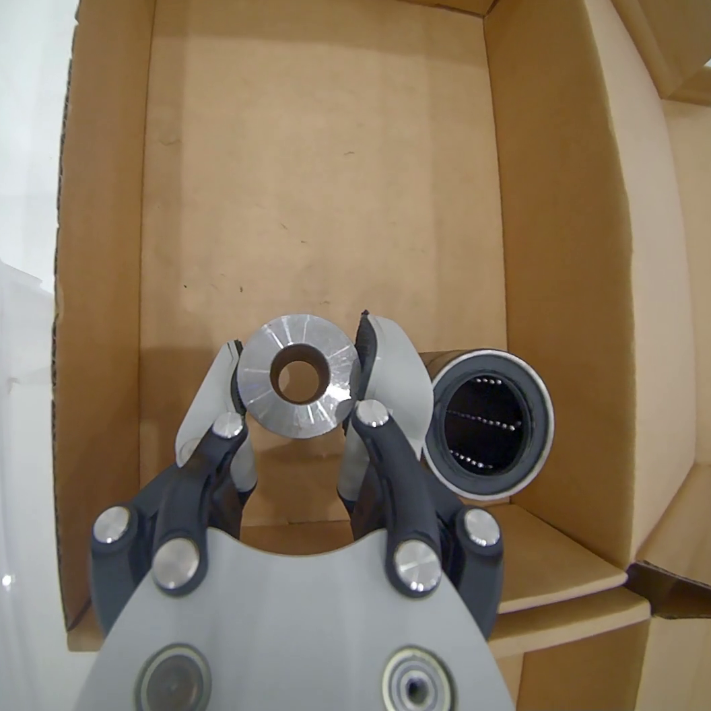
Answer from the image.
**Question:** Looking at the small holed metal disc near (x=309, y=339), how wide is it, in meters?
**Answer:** 0.037 meters

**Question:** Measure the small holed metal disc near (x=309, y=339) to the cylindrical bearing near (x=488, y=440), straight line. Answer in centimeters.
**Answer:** 7.6 centimeters

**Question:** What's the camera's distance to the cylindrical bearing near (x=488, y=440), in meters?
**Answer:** 0.116 meters

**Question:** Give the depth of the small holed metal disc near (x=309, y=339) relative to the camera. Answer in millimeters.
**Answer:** 108 millimeters

